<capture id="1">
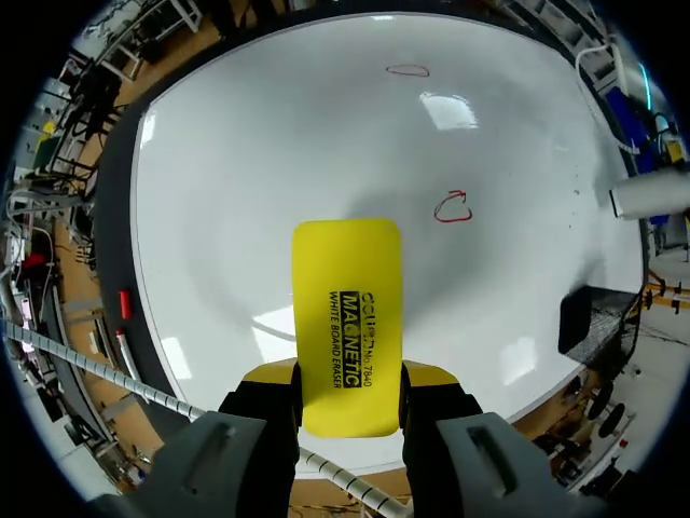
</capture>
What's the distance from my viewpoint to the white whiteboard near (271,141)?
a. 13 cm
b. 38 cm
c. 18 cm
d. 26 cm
c
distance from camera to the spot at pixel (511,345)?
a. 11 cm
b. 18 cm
b
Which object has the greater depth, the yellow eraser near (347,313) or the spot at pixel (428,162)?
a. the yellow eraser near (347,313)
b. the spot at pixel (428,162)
b
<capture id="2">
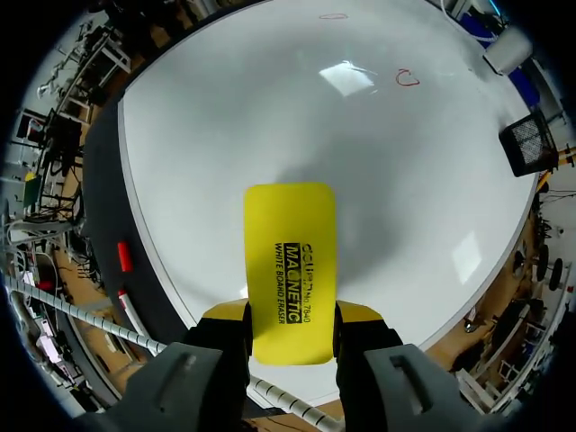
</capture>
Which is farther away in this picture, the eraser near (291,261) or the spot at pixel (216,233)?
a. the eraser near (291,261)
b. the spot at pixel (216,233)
b
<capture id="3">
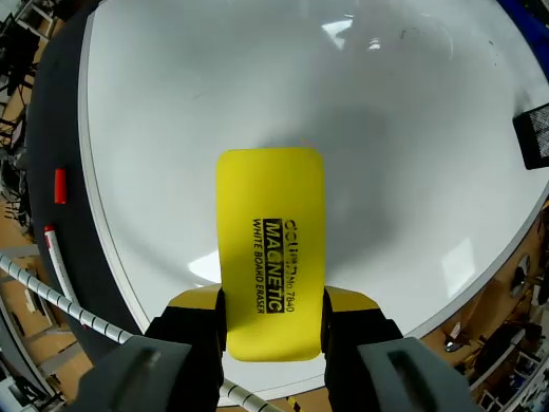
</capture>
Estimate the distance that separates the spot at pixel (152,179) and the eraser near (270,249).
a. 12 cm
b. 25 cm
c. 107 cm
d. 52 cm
a
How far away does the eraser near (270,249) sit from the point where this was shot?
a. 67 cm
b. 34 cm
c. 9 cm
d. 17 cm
c
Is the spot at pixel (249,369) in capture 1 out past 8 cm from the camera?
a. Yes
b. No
a
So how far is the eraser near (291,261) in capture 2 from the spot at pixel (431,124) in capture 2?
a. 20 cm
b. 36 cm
a
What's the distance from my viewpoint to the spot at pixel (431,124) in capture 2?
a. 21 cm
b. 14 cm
b
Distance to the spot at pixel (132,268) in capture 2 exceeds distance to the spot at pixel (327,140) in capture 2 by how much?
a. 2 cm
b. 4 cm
a
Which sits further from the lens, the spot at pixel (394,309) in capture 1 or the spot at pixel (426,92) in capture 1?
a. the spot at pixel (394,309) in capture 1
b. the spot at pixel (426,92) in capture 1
b
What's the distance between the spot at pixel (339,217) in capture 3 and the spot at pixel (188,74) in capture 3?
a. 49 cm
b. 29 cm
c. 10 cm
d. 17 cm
d
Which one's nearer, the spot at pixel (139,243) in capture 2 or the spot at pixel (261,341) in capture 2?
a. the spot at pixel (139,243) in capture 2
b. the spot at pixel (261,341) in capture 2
b
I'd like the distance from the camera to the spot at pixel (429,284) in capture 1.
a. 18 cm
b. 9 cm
a
